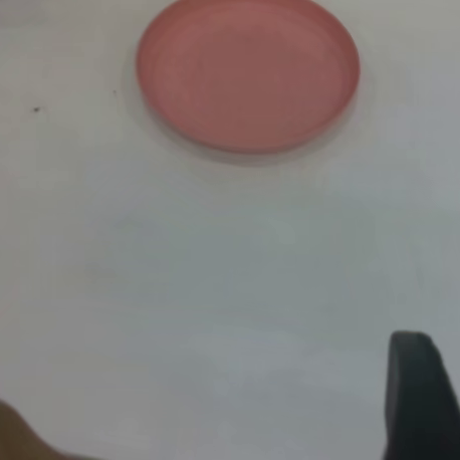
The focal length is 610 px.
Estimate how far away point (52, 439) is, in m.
0.40
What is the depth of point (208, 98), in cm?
54.8
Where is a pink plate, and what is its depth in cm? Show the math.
Location: (247, 67)
Opposite edges: (138, 68), (359, 68)
Apparent size = 359 - 138 = 221 px
True size ≈ 20.2 cm
Distance from the camera = focal length × true size / apparent size = 610 × 20.2 / 221 = 55.8 cm
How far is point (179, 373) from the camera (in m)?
0.42
